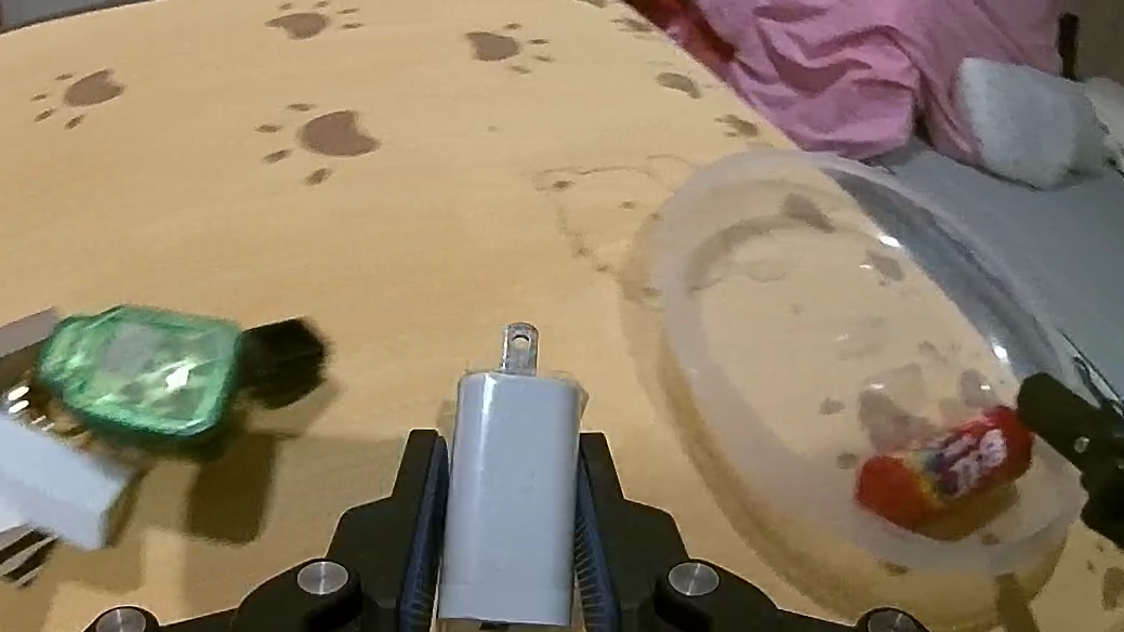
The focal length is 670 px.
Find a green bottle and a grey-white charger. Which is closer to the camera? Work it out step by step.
Green bottle: pixel (140, 373), depth ≈ 17.5 cm
Grey-white charger: pixel (507, 498), depth ≈ 10.2 cm
Comparison: 10.2 < 17.5
Closer: grey-white charger
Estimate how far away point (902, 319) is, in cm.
29.2
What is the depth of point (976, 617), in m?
0.182
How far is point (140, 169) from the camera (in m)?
0.292
